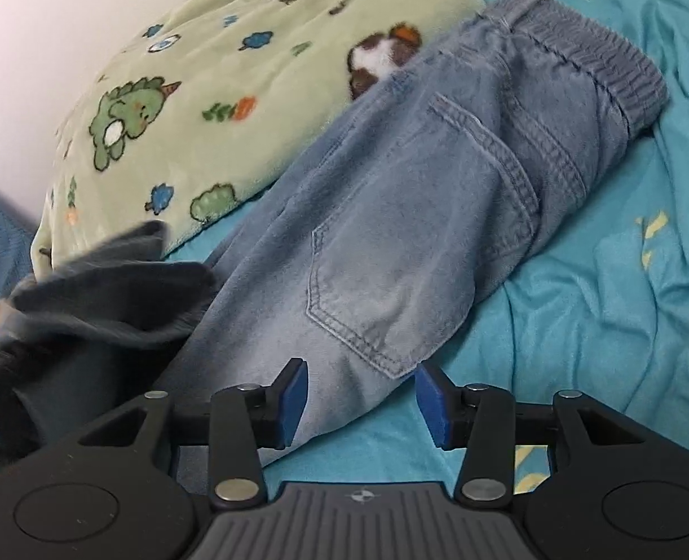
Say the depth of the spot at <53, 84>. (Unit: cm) 84.2 centimeters
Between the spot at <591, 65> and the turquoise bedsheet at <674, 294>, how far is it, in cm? 13.9 centimeters
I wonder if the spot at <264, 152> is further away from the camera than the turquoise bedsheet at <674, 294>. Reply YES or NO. YES
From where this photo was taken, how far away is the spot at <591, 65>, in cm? 19.0 centimeters
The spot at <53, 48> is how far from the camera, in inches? 30.9 inches
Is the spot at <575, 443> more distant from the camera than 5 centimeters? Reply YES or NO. YES
